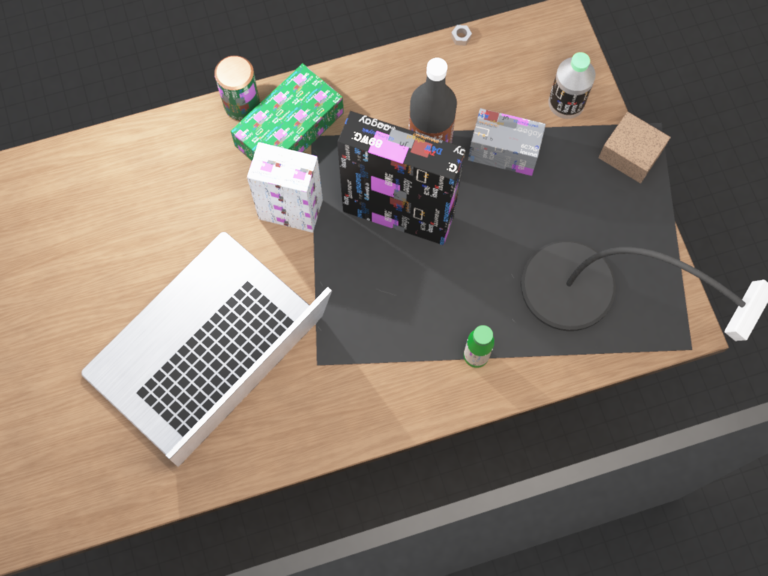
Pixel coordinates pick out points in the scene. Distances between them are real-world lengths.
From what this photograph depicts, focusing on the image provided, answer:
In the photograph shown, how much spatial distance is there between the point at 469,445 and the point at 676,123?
3.111ft

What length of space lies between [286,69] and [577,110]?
99.2 centimetres

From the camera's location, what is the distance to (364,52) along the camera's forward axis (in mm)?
2026

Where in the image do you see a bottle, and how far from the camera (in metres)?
(571,86), 1.883 metres

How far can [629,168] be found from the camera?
1923 millimetres

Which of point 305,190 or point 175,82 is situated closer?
point 305,190

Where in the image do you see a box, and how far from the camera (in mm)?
[286,187], 1746 mm

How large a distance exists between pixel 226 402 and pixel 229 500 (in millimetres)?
224

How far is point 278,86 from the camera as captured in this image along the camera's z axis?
1934mm

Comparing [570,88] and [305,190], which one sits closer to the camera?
[305,190]

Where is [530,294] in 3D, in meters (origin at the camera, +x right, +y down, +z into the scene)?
(0.248, 0.011, 1.860)

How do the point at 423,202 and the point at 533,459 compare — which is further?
the point at 533,459

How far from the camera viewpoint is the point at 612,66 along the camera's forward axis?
2735mm

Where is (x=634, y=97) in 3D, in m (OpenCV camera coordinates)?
(0.615, -0.468, 2.707)

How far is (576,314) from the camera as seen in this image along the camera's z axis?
1849mm

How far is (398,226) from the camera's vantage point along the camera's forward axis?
1.898m

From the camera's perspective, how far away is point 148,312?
185.3 centimetres

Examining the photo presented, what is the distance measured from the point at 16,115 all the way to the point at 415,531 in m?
1.866

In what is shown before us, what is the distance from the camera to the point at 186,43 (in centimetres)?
275.0
